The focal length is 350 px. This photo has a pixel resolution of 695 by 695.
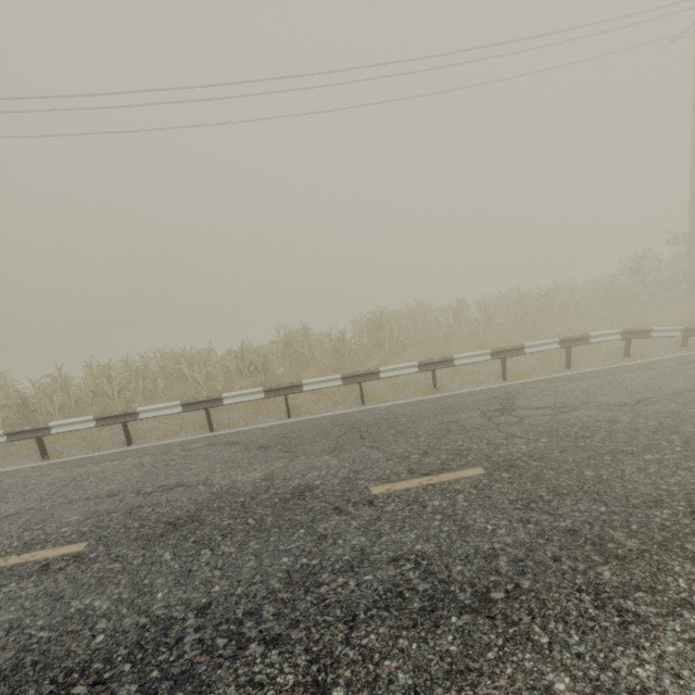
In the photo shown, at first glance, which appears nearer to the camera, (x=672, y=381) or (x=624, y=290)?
(x=672, y=381)

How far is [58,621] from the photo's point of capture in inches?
148

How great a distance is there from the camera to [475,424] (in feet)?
22.7

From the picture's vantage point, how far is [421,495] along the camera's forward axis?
4.96m

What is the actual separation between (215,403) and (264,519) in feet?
14.5

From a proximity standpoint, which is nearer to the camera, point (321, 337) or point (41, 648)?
point (41, 648)

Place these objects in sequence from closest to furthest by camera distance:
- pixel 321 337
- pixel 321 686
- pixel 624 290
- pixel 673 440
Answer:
pixel 321 686 < pixel 673 440 < pixel 321 337 < pixel 624 290

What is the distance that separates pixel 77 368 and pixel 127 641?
28292mm

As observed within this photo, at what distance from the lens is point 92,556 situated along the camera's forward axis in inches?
183

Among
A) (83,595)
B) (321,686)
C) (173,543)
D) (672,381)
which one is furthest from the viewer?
(672,381)

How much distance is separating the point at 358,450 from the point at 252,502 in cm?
209

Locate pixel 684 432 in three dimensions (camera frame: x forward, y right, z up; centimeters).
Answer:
(561, 544, -138)

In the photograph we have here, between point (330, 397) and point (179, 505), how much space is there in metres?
5.34

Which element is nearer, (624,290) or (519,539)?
(519,539)

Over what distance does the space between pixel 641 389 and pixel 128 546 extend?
389 inches

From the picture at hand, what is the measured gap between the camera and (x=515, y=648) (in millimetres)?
2941

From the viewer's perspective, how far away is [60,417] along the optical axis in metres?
10.5

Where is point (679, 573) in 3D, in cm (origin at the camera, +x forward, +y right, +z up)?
(338, 322, -220)

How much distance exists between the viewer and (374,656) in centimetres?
302

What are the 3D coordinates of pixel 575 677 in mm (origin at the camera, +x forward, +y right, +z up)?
(2703, 1770, -2564)
